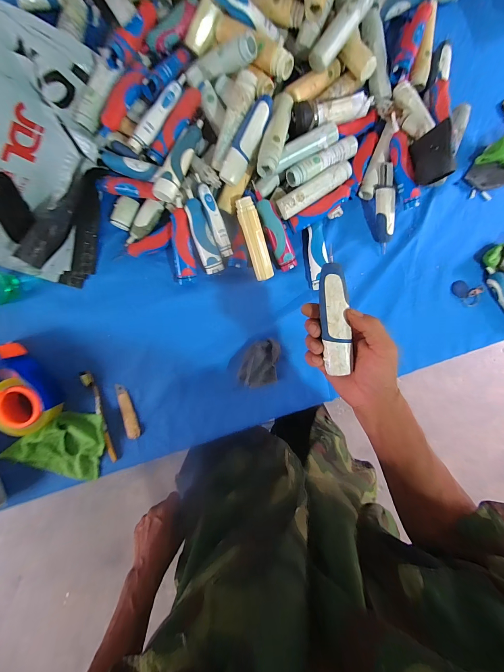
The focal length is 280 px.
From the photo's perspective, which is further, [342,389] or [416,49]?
[416,49]

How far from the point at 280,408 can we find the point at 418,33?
0.693 metres

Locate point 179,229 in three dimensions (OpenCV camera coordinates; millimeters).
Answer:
(-127, -186, 496)

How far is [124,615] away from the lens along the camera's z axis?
0.397m

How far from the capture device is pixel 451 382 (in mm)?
1225

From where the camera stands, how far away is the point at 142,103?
471mm

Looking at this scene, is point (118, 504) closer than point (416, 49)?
No

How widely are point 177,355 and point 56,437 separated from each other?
27.6 cm

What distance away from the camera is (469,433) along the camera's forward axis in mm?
1237

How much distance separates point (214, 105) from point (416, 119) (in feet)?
1.119

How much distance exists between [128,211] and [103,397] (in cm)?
35.1

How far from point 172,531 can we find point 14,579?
132.3 centimetres

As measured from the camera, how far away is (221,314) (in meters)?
0.553

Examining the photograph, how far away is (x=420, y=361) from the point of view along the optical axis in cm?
57.5

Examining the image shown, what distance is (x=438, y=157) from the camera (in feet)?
1.532

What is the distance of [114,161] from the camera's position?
0.492 m

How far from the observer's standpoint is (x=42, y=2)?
466mm

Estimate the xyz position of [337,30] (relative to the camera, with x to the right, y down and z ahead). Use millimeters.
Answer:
(135, -483, 448)

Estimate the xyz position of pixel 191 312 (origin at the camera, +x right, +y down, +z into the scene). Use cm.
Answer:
(-11.8, -4.6, 55.1)

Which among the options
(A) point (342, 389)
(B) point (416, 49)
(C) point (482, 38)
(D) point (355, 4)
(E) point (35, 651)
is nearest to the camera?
(A) point (342, 389)

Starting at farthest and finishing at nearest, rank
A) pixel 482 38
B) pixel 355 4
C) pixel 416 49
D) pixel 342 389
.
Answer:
pixel 482 38, pixel 416 49, pixel 355 4, pixel 342 389

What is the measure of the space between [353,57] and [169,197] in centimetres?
39.1
